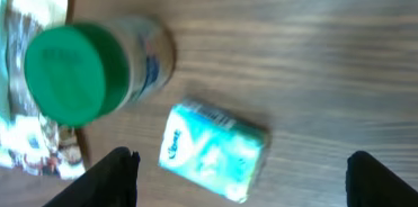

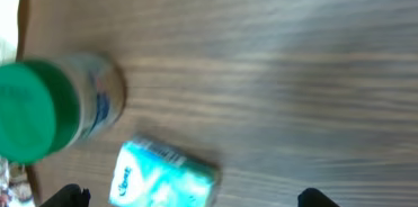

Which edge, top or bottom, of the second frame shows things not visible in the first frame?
Top.

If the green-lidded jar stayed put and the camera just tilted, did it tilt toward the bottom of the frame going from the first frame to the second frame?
No.

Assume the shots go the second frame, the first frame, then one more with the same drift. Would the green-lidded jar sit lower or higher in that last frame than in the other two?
Higher.

